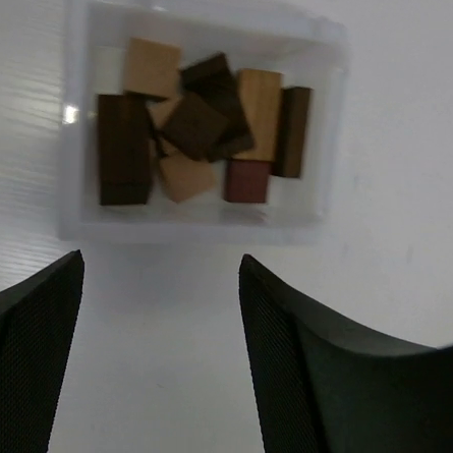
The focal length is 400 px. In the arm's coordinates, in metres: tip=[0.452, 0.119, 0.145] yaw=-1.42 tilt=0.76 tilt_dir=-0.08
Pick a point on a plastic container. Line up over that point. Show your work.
Plastic container: pixel (272, 36)
Where the gripper would land: (126, 209)
Gap right in the image ≈ 0.101 m
Gap up in the image ≈ 0.120 m
Image right, in the arm's axes = (cos(yaw), sin(yaw)) = (cos(-1.42), sin(-1.42)) = (0.150, -0.989)
Image up, in the arm's axes = (-sin(yaw), cos(yaw)) = (0.989, 0.150)
Move = gap right × image right + gap up × image up = 0.101 × (0.150, -0.989) + 0.120 × (0.989, 0.150) = (0.134, -0.082) m
Target = tip + move = (0.452, 0.119) + (0.134, -0.082) = (0.586, 0.037) m
Length of the move = √(0.134² + (-0.082)²) = 0.157 m
Lined up already (within 0.02 m)? 0.157 ≥ 0.02, so no
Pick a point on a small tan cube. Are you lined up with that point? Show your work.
Small tan cube: pixel (152, 76)
Where the gripper would land: (126, 209)
Gap right in the image ≈ 0.013 m
Gap up in the image ≈ 0.084 m
Image right, in the arm's axes = (cos(yaw), sin(yaw)) = (cos(-1.42), sin(-1.42)) = (0.150, -0.989)
Image up, in the arm's axes = (-sin(yaw), cos(yaw)) = (0.989, 0.150)
Move = gap right × image right + gap up × image up = 0.013 × (0.150, -0.989) + 0.084 × (0.989, 0.150) = (0.085, 0.000) m
Target = tip + move = (0.452, 0.119) + (0.085, 0.000) = (0.537, 0.119) m
Length of the move = √(0.085² + 0.000²) = 0.085 m
Lined up (within 0.02 m)? 0.085 ≥ 0.02, so no
